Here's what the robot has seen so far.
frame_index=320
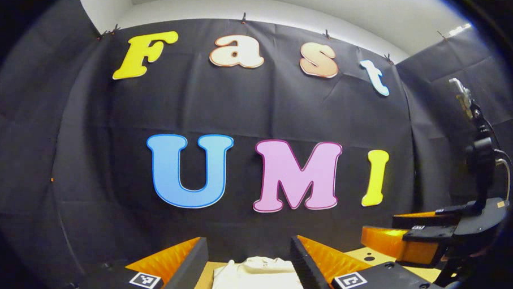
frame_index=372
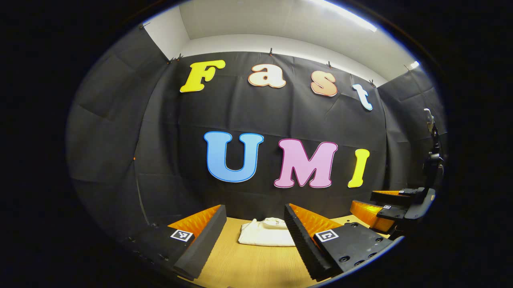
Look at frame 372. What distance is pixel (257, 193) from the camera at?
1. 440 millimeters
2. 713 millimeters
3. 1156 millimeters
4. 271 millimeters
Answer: 2. 713 millimeters
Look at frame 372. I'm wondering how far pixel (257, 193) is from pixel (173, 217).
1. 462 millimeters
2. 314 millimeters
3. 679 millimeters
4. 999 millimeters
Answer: 3. 679 millimeters
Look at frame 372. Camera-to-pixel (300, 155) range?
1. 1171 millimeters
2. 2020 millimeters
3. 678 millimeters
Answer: 3. 678 millimeters
